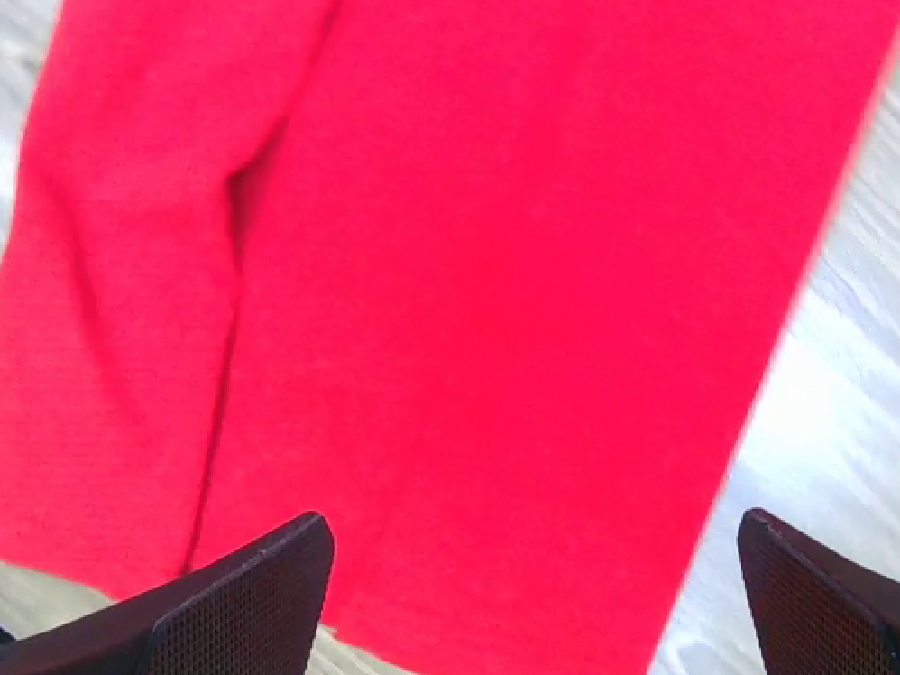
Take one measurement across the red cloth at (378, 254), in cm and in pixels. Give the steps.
True size ≈ 27.2 cm
Opposite edges: (24, 141), (760, 376)
Apparent size = sqrt((760 - 24)^2 + (376 - 141)^2) = 773 px
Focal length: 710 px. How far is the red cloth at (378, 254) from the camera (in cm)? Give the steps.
Depth = focal length * true size / apparent size = 710 * 27.2 / 773 = 25.0 cm
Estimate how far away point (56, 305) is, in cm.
25.5
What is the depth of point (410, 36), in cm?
24.6
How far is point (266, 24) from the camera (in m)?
0.245
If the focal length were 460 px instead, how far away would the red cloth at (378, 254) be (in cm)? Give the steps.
Depth = focal length * true size / apparent size = 460 * 27.2 / 773 = 16.2 cm
